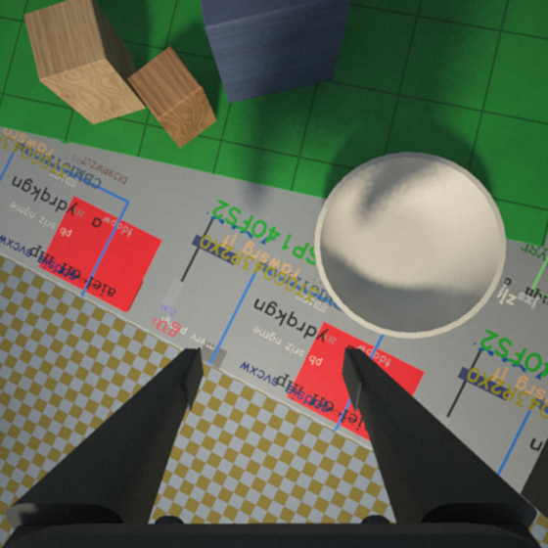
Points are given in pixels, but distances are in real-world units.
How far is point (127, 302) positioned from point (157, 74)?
14.1cm

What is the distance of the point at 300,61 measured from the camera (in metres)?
0.15

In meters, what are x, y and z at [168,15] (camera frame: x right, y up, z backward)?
(-0.074, 0.181, -0.176)

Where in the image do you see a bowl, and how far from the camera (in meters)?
(410, 245), 0.159 meters

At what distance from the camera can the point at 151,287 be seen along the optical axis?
17.3cm

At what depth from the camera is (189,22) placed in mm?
175

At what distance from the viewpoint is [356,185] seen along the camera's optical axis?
0.492 ft

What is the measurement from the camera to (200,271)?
17.2 cm

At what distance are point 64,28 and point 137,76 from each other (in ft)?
0.14

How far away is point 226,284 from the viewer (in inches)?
6.71

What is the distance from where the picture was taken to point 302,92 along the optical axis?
0.557 feet

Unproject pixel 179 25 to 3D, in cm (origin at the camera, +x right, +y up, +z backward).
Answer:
(-6.6, 17.3, -17.5)

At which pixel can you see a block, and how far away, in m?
[173, 96], 0.142 m

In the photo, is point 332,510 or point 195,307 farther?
point 332,510

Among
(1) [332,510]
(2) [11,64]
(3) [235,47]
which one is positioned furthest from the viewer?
(1) [332,510]

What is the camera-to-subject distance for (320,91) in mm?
169

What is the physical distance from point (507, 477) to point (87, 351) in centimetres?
135.6

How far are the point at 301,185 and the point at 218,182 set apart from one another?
57 millimetres

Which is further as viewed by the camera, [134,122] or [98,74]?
[134,122]
